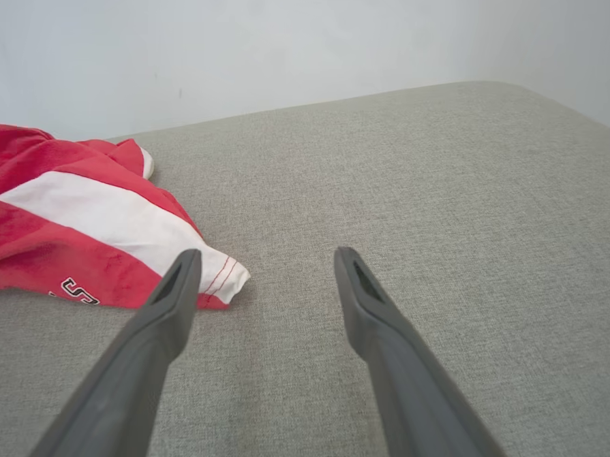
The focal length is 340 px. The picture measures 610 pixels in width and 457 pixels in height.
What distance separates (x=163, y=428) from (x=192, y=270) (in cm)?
10.5

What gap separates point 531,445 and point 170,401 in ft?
0.55

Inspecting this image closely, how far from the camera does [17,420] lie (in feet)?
0.50

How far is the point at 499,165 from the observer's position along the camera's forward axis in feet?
0.92

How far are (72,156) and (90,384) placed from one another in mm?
257

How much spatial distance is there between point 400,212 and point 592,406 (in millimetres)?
146

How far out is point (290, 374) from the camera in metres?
0.17

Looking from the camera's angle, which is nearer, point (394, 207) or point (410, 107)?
point (394, 207)

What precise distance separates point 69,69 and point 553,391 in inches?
29.83

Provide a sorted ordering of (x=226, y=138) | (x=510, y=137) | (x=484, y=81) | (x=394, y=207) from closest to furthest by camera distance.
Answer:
(x=394, y=207) → (x=510, y=137) → (x=226, y=138) → (x=484, y=81)

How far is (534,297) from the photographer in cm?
18.8

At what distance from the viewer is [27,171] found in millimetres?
246

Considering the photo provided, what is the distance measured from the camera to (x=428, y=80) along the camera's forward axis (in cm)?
64.8

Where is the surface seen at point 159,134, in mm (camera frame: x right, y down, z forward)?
(-186, -121, 419)

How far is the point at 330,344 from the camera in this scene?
17.5cm

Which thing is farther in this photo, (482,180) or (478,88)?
(478,88)

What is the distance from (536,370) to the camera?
0.16 meters

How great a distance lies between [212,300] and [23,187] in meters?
0.15

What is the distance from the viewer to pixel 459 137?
32.4 centimetres

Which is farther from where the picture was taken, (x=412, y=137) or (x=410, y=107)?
(x=410, y=107)

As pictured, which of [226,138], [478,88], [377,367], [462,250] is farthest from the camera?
[478,88]

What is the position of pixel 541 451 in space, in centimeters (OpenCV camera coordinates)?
(10.1, 9.5, 13.7)

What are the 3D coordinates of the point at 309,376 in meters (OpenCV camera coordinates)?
(0.002, 0.075, 0.164)
